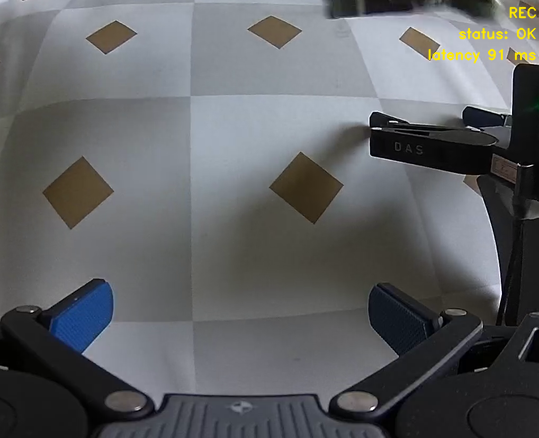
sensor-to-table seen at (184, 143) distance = 12.4 inches.
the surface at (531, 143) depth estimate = 7.8 inches.
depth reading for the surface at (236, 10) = 16.1 inches.
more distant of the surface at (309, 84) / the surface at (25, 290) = The surface at (309, 84).
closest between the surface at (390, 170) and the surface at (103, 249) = The surface at (103, 249).
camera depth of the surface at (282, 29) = 15.8 inches.
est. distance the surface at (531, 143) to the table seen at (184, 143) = 10.2 inches.
